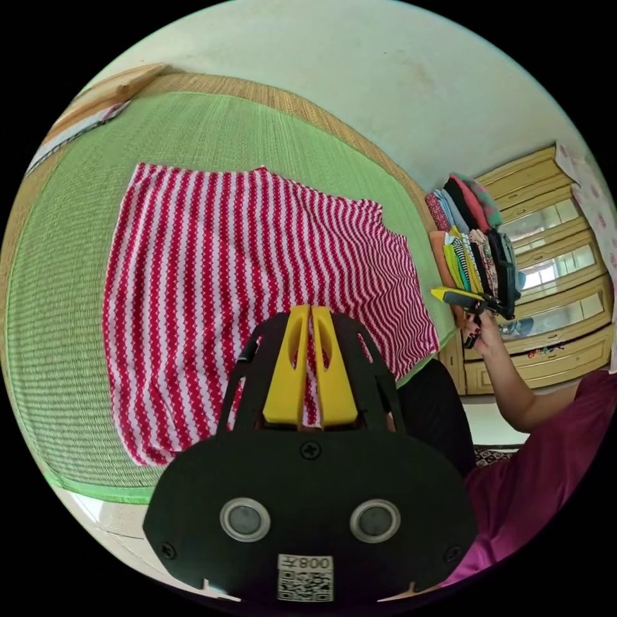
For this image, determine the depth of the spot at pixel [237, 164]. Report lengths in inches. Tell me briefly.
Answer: 10.2 inches.
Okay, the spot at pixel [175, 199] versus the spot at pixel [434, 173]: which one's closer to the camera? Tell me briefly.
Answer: The spot at pixel [175, 199] is closer to the camera.
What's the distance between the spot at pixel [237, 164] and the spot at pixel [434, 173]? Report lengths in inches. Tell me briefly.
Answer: About 68.4 inches.
